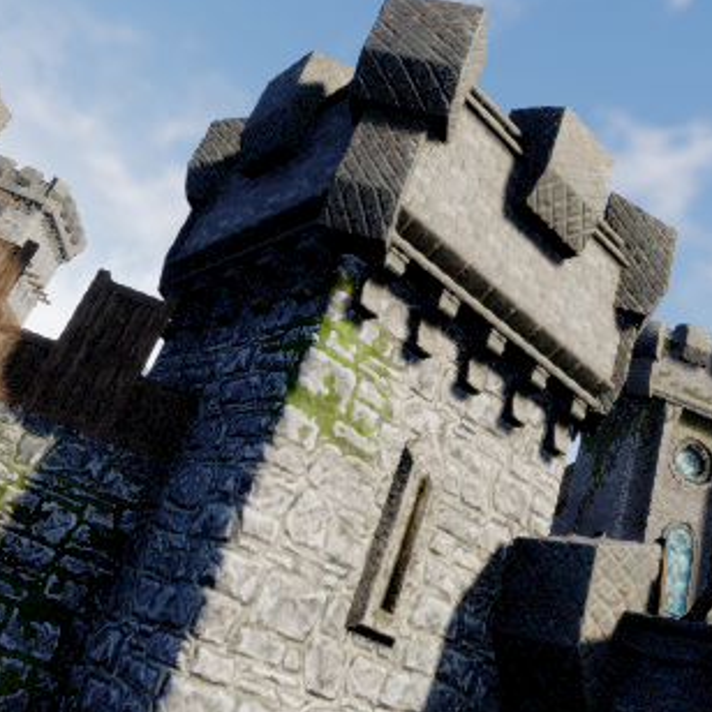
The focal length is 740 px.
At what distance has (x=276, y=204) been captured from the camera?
10.6 m

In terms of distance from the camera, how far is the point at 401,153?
9.15 metres

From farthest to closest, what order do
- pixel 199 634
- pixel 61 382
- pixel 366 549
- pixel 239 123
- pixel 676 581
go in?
pixel 676 581
pixel 239 123
pixel 61 382
pixel 366 549
pixel 199 634

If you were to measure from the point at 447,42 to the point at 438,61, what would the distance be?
347 millimetres

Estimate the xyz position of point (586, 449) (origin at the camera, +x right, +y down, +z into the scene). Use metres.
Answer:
(11.95, 4.73, 37.75)

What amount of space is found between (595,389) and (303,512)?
5.31 m

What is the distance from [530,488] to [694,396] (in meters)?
26.4

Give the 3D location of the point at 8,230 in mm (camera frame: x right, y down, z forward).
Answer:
(-29870, -11080, 65158)

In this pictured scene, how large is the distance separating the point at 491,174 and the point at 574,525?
28.7 meters

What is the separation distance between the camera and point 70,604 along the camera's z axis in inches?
363

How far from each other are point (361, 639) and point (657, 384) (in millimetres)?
28512

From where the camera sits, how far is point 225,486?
27.6 ft

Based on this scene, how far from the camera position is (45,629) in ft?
29.8

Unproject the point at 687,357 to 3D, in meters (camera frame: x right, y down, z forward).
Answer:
(15.63, -0.01, 33.95)

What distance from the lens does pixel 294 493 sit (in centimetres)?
828

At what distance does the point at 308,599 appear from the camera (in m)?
8.25

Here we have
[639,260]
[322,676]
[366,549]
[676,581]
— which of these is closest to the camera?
[322,676]

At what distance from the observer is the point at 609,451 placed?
34880 mm

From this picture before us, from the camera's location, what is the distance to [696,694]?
319 inches

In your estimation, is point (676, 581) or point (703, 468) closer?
point (676, 581)

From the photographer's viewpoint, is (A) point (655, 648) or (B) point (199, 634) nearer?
(B) point (199, 634)

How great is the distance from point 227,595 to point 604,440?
3134 centimetres

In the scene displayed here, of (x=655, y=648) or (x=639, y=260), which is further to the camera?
(x=639, y=260)
